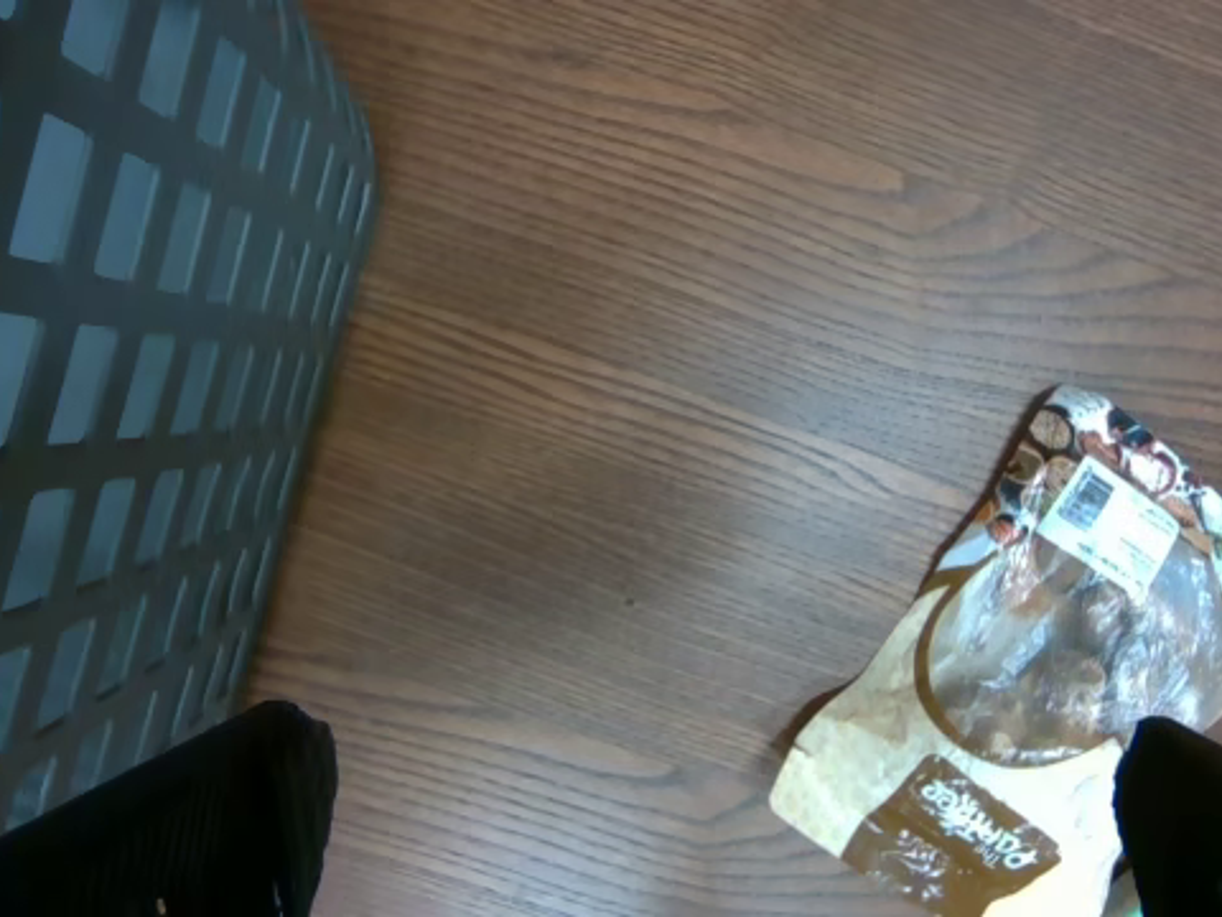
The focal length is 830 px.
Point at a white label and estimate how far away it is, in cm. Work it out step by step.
Pixel: (1108, 526)
Endpoints: (1063, 493), (1161, 562)
Span in the image = √((1161 - 1063)² + (562 - 493)²) = 120 px
Physical span ≈ 4.8 cm
Distance from the camera = focal length · physical span / span in the image = 830 · 4.8 / 120 = 33.2 cm
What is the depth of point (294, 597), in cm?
36.4
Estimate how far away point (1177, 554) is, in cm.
34.5
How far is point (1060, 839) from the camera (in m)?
0.341
